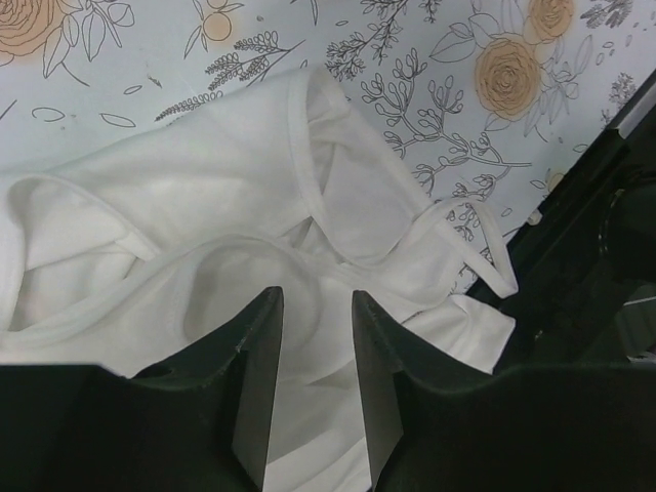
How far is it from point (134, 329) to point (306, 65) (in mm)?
134

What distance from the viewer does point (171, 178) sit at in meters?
0.167

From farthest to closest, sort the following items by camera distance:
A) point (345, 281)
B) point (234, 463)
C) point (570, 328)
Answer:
point (570, 328) → point (345, 281) → point (234, 463)

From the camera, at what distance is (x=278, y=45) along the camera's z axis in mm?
171

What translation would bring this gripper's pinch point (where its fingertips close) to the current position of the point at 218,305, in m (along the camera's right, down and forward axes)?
(-0.039, 0.005, 0.013)

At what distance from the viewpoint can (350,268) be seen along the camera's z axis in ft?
0.642

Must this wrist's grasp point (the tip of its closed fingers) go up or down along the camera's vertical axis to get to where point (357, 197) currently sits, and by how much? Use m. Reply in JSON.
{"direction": "up", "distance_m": 0.042}

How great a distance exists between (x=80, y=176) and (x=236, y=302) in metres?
0.078

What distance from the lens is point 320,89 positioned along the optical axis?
0.178 metres

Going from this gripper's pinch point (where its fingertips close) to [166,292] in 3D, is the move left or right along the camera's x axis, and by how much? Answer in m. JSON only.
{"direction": "left", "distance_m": 0.061}

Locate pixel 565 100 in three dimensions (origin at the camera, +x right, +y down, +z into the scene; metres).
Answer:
(0.132, -0.080, 0.213)

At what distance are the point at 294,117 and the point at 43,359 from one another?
0.147 metres

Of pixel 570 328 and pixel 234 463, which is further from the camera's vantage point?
pixel 570 328

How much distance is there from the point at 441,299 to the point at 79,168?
0.585 ft

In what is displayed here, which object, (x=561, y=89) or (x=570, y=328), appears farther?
(x=570, y=328)

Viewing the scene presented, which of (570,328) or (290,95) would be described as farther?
(570,328)

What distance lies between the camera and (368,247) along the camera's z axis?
195 millimetres

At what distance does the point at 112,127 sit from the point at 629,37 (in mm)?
268

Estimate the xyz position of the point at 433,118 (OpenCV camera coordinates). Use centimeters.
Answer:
(5.5, -6.4, 19.5)

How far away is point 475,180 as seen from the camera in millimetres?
207

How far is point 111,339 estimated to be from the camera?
16.7 cm

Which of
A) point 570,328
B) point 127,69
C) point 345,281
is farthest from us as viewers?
point 570,328

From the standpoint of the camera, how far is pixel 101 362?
0.547ft

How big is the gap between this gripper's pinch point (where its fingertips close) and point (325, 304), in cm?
3.8

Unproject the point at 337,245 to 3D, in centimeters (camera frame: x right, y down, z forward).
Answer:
(0.8, -0.2, 18.8)

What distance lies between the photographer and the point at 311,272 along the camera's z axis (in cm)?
17.8

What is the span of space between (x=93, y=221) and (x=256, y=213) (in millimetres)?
66
